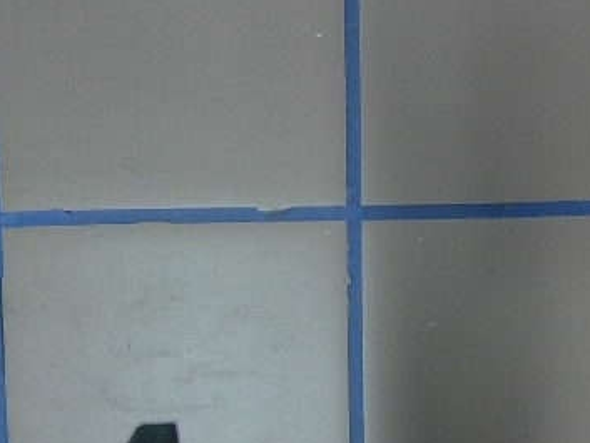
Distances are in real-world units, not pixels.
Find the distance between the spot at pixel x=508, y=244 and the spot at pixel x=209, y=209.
A straight line from the spot at pixel x=508, y=244 to the spot at pixel x=209, y=209 would be 19.4 centimeters long.
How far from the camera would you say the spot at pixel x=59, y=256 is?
The spot at pixel x=59, y=256 is at a depth of 52.3 centimeters.
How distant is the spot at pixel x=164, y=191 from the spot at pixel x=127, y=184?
The distance from the spot at pixel x=127, y=184 to the spot at pixel x=164, y=191 is 2.4 centimeters.
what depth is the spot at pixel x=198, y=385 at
The depth of the spot at pixel x=198, y=385 is 51.6 centimeters.
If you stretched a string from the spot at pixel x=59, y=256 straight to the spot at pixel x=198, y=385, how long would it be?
The real-world distance between the spot at pixel x=59, y=256 and the spot at pixel x=198, y=385 is approximately 12.3 centimeters.
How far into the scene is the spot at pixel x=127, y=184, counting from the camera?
From the viewpoint of this photo, the spot at pixel x=127, y=184 is 51.8 centimeters away.
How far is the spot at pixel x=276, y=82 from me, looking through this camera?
The depth of the spot at pixel x=276, y=82 is 50.7 centimeters.
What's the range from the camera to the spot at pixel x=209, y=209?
The estimated depth of the spot at pixel x=209, y=209 from the camera is 51.2 centimeters.
